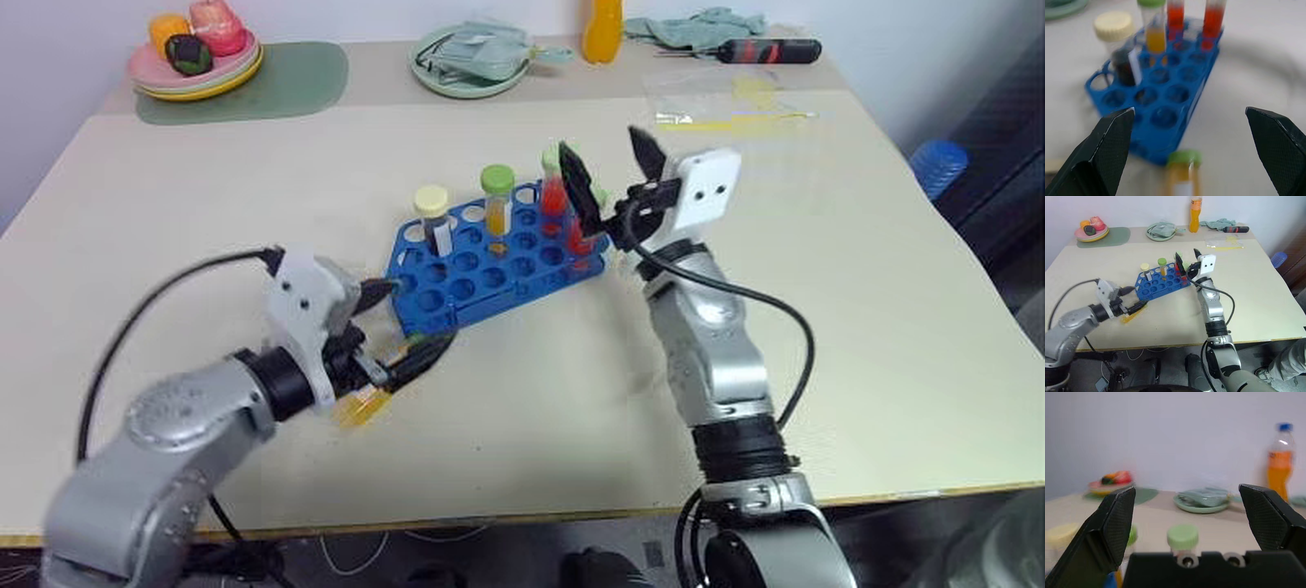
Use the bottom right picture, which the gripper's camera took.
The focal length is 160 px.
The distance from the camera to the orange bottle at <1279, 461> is 43.4 cm.
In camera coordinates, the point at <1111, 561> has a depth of 6.8 cm.
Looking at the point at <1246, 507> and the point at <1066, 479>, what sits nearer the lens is the point at <1246, 507>.
